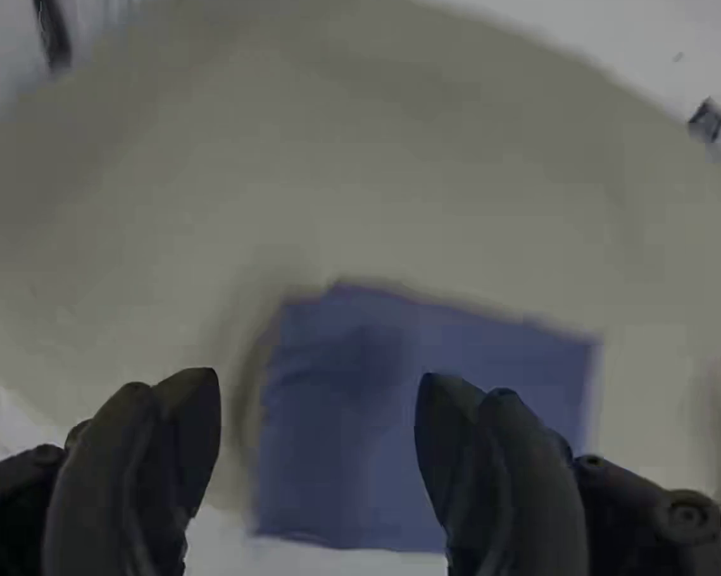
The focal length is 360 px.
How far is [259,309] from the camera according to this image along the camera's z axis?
26.6cm

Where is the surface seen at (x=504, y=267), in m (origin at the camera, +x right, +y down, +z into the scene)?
(0.139, -0.016, 0.333)

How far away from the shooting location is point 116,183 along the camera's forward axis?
0.951ft

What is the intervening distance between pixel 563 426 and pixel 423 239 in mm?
211

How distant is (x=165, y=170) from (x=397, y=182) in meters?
0.239

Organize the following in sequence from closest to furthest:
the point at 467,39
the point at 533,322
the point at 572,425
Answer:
1. the point at 572,425
2. the point at 533,322
3. the point at 467,39

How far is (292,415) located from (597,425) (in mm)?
266

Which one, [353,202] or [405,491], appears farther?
[353,202]

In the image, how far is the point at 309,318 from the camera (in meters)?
0.270

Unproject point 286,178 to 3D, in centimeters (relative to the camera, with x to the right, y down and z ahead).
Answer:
(-7.2, -10.6, 33.2)

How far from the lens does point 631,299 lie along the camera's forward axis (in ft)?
1.142

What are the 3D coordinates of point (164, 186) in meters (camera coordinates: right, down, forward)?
(-0.189, -0.094, 0.300)

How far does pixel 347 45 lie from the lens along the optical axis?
1.622 ft

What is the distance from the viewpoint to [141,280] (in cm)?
25.4

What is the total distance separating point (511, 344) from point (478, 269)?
7.7 cm

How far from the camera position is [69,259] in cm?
24.6

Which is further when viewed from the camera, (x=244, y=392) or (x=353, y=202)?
(x=353, y=202)

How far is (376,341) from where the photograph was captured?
27.3 centimetres

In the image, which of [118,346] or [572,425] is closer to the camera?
[118,346]

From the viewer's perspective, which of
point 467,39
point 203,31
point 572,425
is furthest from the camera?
point 467,39

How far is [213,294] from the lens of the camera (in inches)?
10.35

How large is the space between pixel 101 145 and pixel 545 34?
119.7 centimetres

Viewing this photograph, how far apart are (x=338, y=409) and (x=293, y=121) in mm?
311
